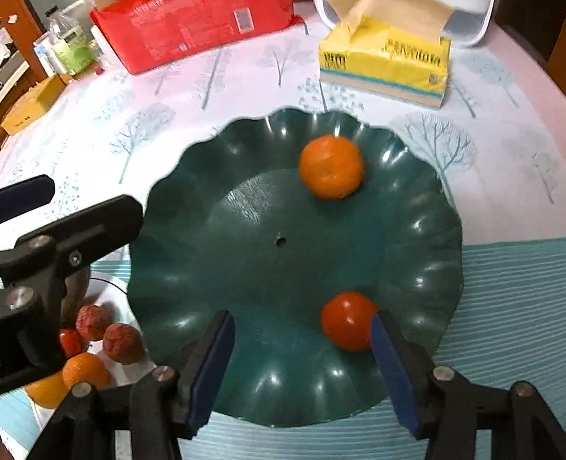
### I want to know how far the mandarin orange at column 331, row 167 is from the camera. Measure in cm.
20.3

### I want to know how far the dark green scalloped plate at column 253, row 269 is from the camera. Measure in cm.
20.4

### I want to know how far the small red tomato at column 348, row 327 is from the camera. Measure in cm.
15.3

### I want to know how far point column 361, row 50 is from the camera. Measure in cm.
24.0

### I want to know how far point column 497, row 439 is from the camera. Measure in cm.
5.0

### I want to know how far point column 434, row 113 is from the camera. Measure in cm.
25.3

